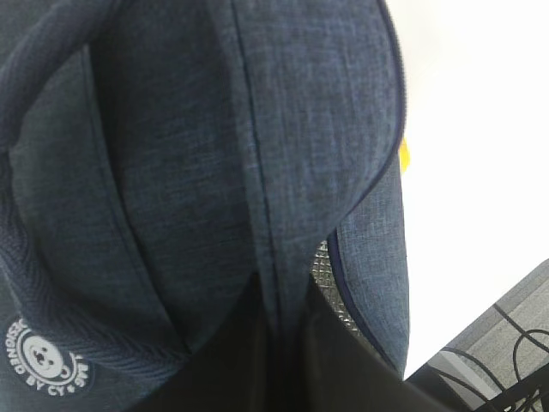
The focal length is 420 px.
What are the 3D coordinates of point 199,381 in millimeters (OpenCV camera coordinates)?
(-13, 30, 68)

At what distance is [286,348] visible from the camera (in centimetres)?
8.7

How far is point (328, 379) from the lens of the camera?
7.0 cm

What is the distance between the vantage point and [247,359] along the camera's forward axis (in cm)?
7.6

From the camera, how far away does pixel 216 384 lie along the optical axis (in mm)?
68

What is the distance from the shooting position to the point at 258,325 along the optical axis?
8.8cm

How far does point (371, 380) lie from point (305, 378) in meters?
0.011

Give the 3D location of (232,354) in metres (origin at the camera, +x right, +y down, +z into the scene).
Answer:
(-0.008, 0.030, 0.078)

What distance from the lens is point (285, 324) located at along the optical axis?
0.092 meters

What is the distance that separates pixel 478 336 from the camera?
4.928 feet

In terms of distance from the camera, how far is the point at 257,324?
0.289 feet

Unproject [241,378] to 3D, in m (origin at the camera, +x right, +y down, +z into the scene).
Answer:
(-0.006, 0.030, 0.070)

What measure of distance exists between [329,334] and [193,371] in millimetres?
28

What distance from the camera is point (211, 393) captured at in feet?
0.214
